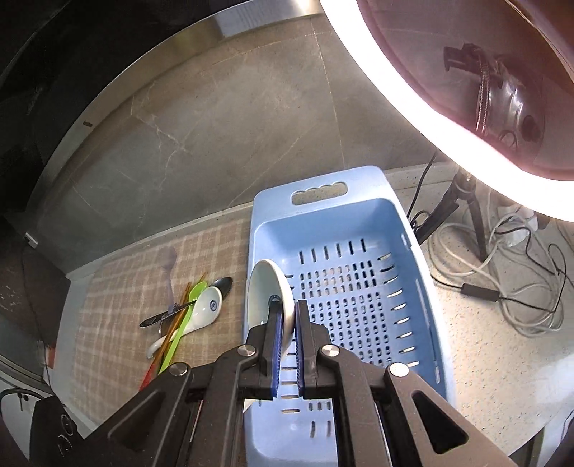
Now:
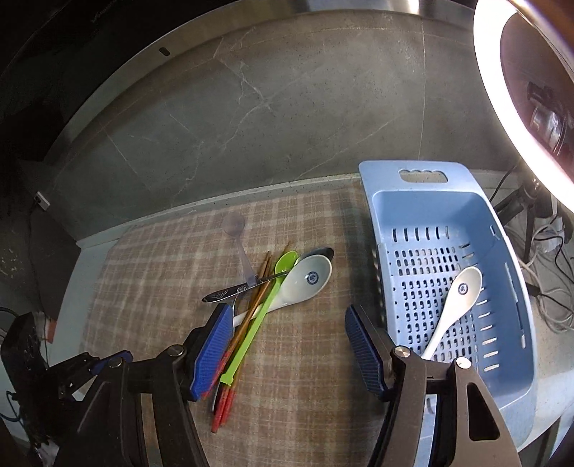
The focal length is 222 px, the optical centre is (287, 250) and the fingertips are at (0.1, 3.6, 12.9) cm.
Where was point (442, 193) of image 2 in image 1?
[337, 208]
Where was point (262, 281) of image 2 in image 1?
[179, 309]
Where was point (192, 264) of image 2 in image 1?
[140, 295]
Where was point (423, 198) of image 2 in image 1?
[316, 217]
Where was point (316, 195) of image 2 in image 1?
[232, 225]
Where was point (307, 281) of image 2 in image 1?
[210, 309]
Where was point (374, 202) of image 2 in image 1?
[258, 234]
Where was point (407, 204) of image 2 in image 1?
[300, 227]
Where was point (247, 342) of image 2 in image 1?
[167, 359]
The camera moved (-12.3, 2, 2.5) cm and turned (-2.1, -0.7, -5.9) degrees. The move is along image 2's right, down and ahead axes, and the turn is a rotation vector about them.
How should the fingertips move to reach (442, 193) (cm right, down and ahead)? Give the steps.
Same point in image 1: (337, 208)
Lens distortion: too large to triangulate
Depth ≈ 22.0 cm
Right of the camera ≈ 19.2 cm
Down from the camera ≈ -7.1 cm
From the fingertips = (right, down, depth) − fingertips = (19.2, -7.1, 22.0) − (0.1, 3.6, 12.9) = (19.1, -10.7, 9.1) cm
Would closing now pinch that exact spot? no
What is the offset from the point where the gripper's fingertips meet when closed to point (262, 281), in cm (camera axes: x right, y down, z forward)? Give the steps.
Same point in image 1: (179, 309)
Lens distortion: too large to triangulate
Depth ≈ 24.7 cm
Right of the camera = (x − centre x) × depth / focal length = (262 − 287) × 24.7 / 222 = -2.8 cm
Down from the camera = (y − centre y) × depth / focal length = (281 − 250) × 24.7 / 222 = 3.4 cm
From the fingertips = (right, down, depth) − fingertips = (-2.8, 3.4, 24.7) − (0.1, 3.6, 12.9) = (-2.9, -0.2, 11.8) cm
Would closing now pinch that exact spot? no
